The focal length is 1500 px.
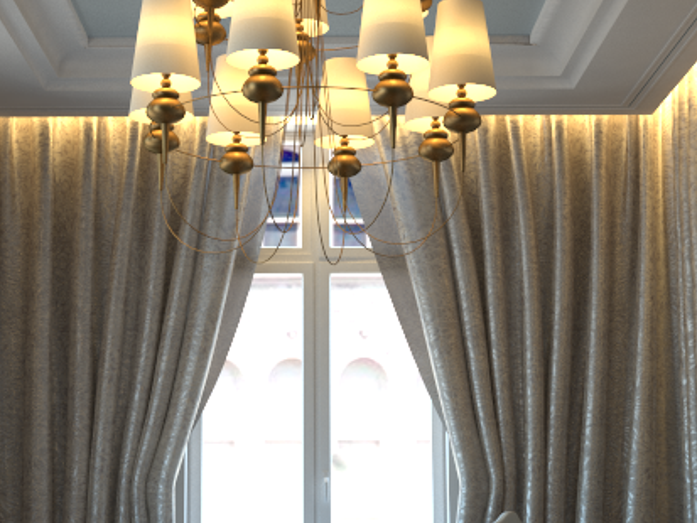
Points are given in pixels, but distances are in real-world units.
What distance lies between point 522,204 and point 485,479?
1.97 m

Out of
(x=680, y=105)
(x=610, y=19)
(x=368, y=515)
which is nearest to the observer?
(x=610, y=19)

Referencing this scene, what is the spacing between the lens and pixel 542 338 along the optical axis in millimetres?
10563

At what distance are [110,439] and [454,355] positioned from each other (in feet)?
8.08

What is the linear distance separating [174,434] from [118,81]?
96.1 inches

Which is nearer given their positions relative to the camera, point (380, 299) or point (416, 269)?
point (416, 269)

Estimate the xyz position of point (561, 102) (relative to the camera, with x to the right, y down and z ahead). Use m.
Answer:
(1.48, -1.11, 10.53)

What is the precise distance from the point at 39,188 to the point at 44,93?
31.9 inches

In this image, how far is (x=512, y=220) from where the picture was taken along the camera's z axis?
35.7 feet

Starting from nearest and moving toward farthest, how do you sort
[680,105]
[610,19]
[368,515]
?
[610,19]
[680,105]
[368,515]

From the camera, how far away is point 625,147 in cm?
1106

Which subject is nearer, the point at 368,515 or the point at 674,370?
the point at 674,370

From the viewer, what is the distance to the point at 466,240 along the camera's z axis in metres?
10.7

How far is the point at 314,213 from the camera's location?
1116 centimetres

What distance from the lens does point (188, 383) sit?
10.3 metres

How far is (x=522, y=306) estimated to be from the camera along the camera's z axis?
423 inches

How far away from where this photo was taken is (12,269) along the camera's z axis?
10.8 m

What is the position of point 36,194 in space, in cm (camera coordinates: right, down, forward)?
(-224, -48, 1068)

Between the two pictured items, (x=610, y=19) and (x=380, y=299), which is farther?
(x=380, y=299)

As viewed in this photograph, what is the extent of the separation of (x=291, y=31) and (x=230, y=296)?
224 inches

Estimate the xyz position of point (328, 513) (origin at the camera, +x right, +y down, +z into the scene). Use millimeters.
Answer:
(-148, 1819, 10768)

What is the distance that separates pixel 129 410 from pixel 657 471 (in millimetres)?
3749

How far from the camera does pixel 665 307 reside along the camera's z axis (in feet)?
35.6
